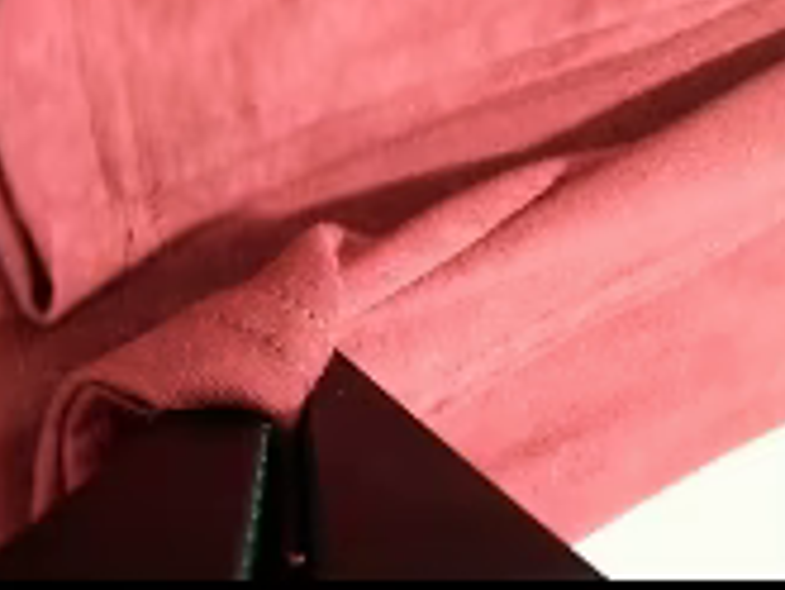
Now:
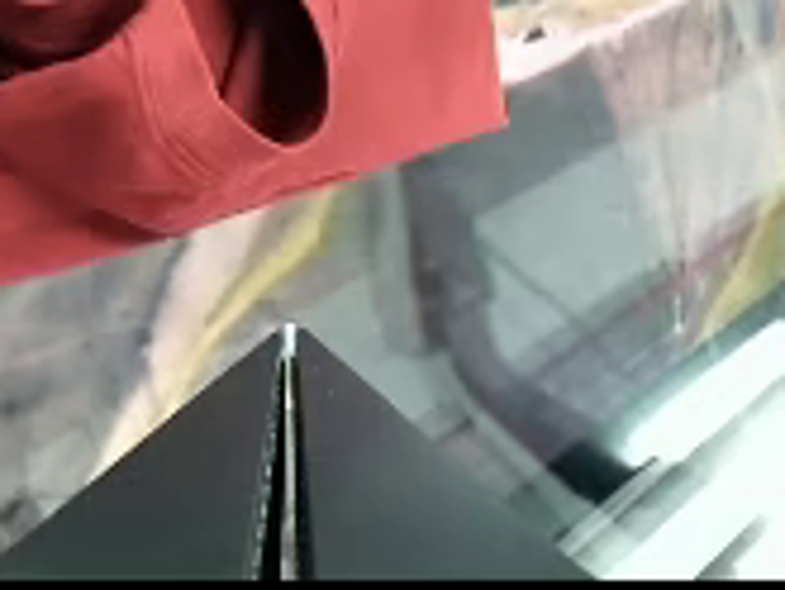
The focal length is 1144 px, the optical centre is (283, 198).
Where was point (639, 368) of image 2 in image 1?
out of view
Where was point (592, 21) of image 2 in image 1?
out of view
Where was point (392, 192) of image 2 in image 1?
out of view
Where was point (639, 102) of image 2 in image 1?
out of view
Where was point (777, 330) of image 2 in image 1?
out of view
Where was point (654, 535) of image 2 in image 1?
out of view
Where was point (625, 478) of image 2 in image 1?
out of view
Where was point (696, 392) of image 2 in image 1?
out of view
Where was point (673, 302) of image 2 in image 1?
out of view
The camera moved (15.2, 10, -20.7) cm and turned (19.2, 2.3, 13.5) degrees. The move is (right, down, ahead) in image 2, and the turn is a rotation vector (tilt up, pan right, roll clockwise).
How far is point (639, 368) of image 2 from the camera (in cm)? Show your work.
Match in image 1: out of view, so can't triangulate
Estimated depth ≈ 64.7 cm
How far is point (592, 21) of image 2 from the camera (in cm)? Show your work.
Match in image 1: out of view, so can't triangulate
Estimated depth ≈ 60.5 cm
